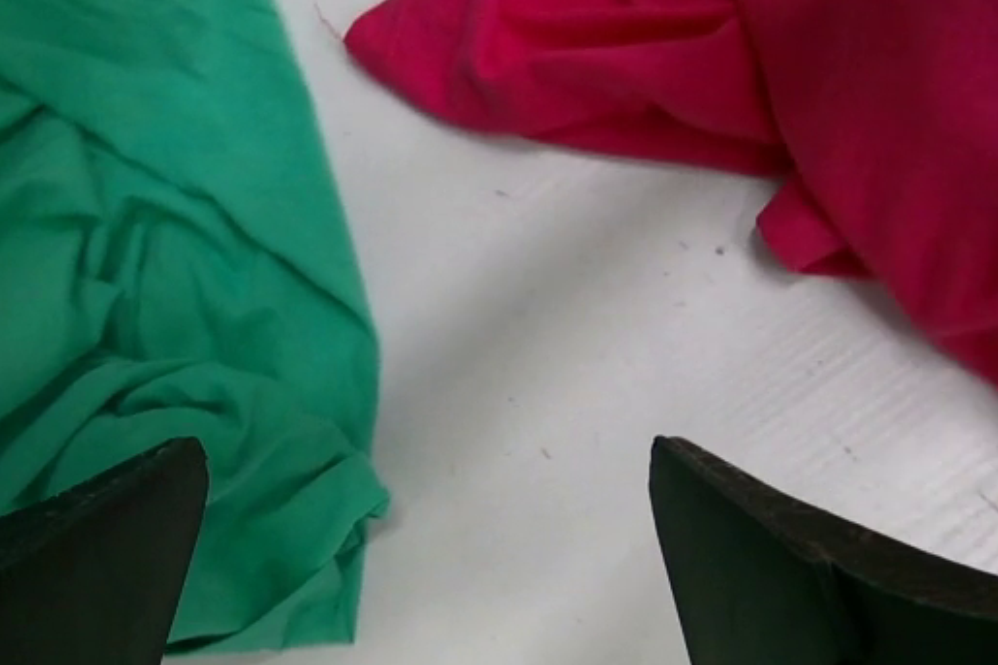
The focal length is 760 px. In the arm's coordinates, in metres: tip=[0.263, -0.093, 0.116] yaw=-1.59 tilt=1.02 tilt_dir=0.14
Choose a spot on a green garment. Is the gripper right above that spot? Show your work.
Green garment: at (41, 206)
Going straight down, the gripper lands at: (513, 454)
Error right in the picture ≈ -0.155 m
Error up in the picture ≈ 0.085 m
Picture right, in the arm's axes = (cos(yaw), sin(yaw)) = (cos(-1.59), sin(-1.59)) = (-0.019, -1.000)
Picture up, in the arm's axes = (-sin(yaw), cos(yaw)) = (1.000, -0.019)
Move = error right × picture right + error up × picture up = -0.155 × (-0.019, -1.000) + 0.085 × (1.000, -0.019) = (0.088, 0.153) m
Target = tip + move = (0.263, -0.093) + (0.088, 0.153) = (0.351, 0.060) m
Distance to move = √(0.088² + 0.153²) = 0.177 m
Lined up (within 0.02 m)? 0.177 ≥ 0.02, so no
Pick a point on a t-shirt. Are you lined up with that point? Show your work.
T-shirt: at (911, 88)
Going straight down, the gripper lands at: (513, 454)
Error right in the picture ≈ 0.109 m
Error up in the picture ≈ 0.089 m
Picture right, in the arm's axes = (cos(yaw), sin(yaw)) = (cos(-1.59), sin(-1.59)) = (-0.019, -1.000)
Picture up, in the arm's axes = (-sin(yaw), cos(yaw)) = (1.000, -0.019)
Move = error right × picture right + error up × picture up = 0.109 × (-0.019, -1.000) + 0.089 × (1.000, -0.019) = (0.087, -0.111) m
Target = tip + move = (0.263, -0.093) + (0.087, -0.111) = (0.350, -0.204) m
Distance to move = √(0.087² + (-0.111)²) = 0.141 m
Lined up (within 0.02 m)? 0.141 ≥ 0.02, so no
